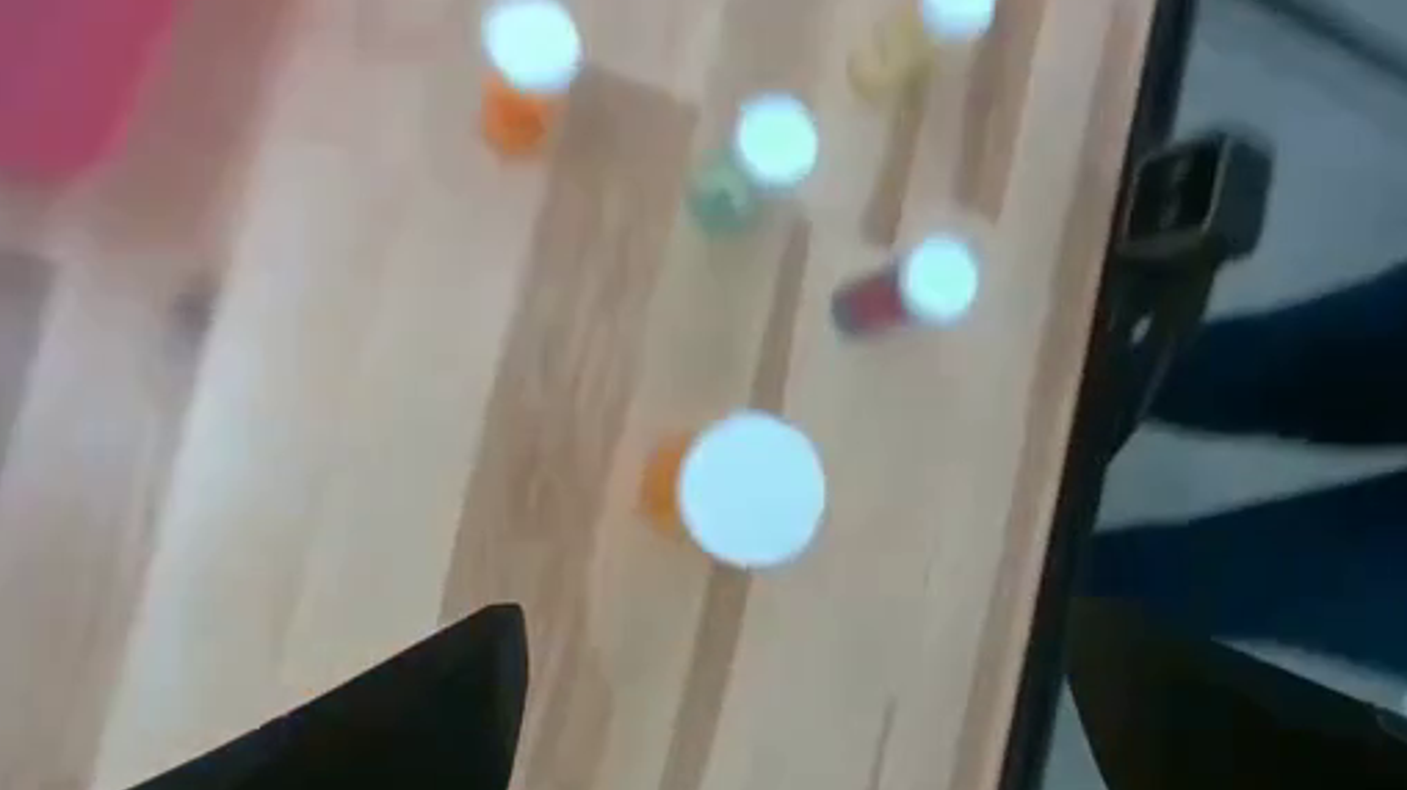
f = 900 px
Sorting the small bottle seen at (526, 29) and the white cap seen at (753, 473) by pixel x in ascending order, which comes first, the small bottle seen at (526, 29) or the white cap seen at (753, 473)?
the small bottle

On a slide of this picture viewed from its reverse side, which way from the white cap seen at (753, 473) is the small bottle seen at (526, 29), left or right?
right

